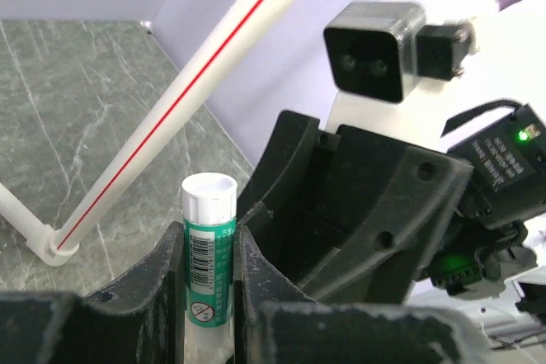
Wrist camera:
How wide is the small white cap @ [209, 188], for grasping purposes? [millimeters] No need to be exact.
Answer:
18 mm
